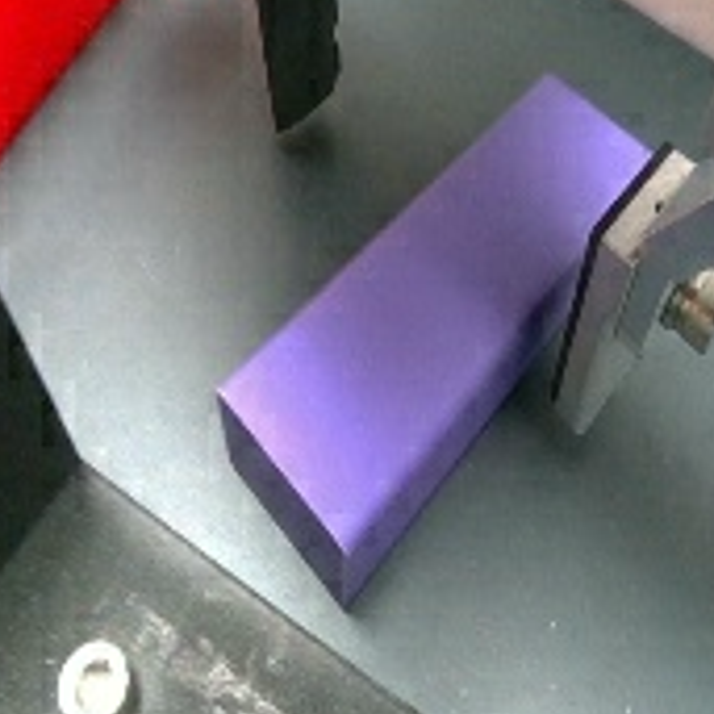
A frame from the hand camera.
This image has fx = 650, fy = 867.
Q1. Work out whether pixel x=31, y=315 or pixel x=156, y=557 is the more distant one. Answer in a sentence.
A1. The more distant is pixel x=31, y=315.

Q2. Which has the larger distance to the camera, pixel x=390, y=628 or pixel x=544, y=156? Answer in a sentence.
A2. My answer is pixel x=544, y=156.

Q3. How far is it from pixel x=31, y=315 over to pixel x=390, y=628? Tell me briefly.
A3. About 92 millimeters, straight-line.

